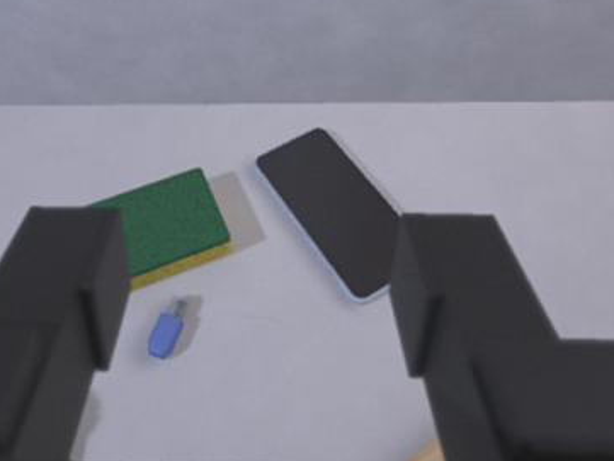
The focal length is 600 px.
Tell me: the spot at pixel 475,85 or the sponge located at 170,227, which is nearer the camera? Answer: the sponge located at 170,227
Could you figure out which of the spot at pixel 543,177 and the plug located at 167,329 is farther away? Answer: the spot at pixel 543,177
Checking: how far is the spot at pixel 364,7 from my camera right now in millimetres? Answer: 797 millimeters
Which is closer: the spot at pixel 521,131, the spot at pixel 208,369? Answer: the spot at pixel 208,369
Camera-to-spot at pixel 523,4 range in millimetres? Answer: 805 millimeters
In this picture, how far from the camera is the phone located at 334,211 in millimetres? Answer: 449 millimeters
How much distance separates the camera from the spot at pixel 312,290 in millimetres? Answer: 427 millimeters
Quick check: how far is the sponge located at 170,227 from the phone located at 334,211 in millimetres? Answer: 121 millimeters
